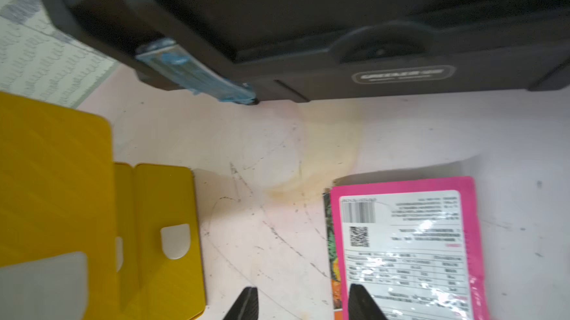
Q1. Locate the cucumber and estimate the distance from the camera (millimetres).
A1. I can't spot any cucumber.

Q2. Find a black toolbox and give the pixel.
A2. (363, 33)

